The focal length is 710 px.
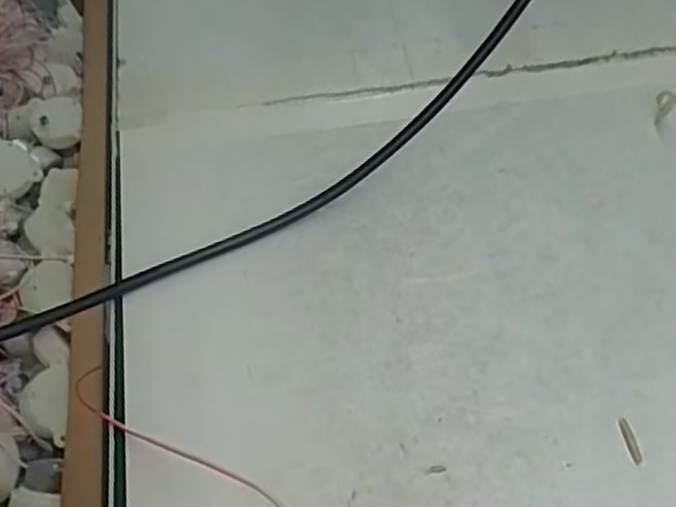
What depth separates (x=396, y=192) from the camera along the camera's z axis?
275mm

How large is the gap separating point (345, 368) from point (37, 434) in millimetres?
176

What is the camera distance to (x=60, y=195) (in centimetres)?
39.5

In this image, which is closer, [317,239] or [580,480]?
[580,480]

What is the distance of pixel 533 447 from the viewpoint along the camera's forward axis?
0.228 m

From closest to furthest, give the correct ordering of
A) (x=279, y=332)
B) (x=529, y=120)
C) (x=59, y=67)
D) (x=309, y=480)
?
(x=309, y=480)
(x=279, y=332)
(x=529, y=120)
(x=59, y=67)

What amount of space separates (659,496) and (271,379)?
12.6 centimetres

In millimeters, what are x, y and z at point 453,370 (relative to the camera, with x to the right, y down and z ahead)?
(39, 39, 241)

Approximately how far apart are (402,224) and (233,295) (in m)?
0.069

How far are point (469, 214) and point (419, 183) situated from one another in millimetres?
23

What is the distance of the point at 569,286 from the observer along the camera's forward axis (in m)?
0.258

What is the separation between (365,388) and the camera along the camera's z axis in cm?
23.8

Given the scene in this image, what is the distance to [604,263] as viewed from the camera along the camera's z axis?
264 millimetres

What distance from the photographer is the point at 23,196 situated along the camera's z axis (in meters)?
0.395

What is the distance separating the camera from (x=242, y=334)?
0.809 ft

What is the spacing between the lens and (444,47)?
325 mm

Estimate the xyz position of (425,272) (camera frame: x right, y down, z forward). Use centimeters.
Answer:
(3.2, 0.7, 26.1)

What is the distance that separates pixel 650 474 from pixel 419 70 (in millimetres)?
185

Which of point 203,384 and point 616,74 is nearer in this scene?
point 203,384

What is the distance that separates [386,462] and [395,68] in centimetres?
17.1

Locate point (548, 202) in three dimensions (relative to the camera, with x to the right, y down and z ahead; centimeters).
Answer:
(8.1, -2.0, 27.6)

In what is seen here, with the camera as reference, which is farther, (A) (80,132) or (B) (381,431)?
(A) (80,132)

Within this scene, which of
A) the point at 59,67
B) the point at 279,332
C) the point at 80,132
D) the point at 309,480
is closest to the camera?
the point at 309,480
